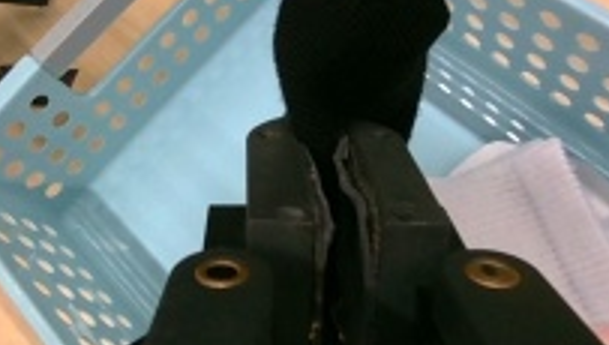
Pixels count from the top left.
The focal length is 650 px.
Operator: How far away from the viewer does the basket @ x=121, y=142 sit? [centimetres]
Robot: Roughly 32.2 centimetres.
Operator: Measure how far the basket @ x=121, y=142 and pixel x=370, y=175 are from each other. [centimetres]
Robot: Straight line: 25.5 centimetres.
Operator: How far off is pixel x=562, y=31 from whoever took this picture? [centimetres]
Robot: I'd estimate 23.4 centimetres.
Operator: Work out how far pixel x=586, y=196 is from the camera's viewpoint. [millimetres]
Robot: 251 millimetres from the camera.
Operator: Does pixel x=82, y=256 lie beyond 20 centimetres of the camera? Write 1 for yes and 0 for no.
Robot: 1
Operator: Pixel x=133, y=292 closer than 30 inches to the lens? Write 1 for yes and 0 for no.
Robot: 1
